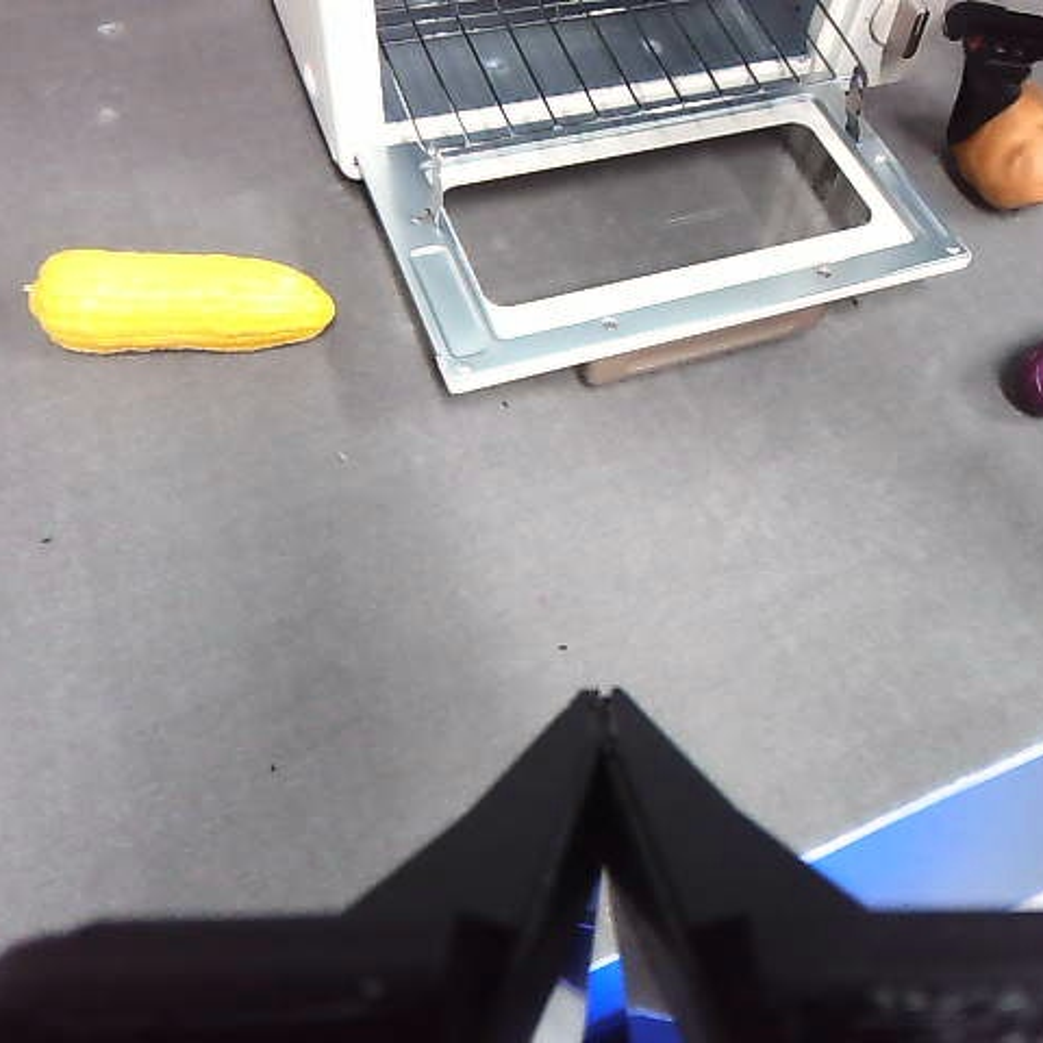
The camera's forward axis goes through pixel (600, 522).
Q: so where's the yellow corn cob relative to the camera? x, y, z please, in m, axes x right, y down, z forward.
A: (-0.232, -0.101, 0.458)
